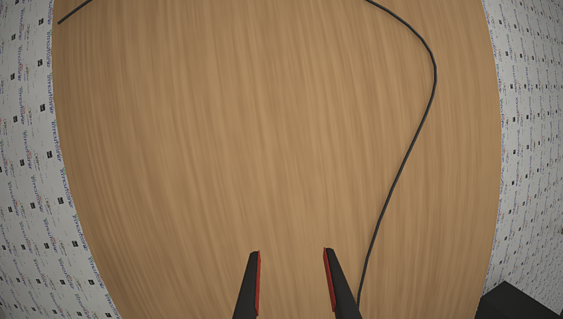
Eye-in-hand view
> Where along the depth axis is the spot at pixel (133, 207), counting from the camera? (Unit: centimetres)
21.7cm.
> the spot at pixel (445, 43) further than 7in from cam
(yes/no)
Yes.
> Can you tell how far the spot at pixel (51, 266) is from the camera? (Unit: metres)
0.836m.
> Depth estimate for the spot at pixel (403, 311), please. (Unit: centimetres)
29.0cm.
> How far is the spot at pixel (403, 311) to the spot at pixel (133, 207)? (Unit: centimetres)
35.2cm.
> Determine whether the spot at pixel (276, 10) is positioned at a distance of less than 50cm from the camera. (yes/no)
Yes.
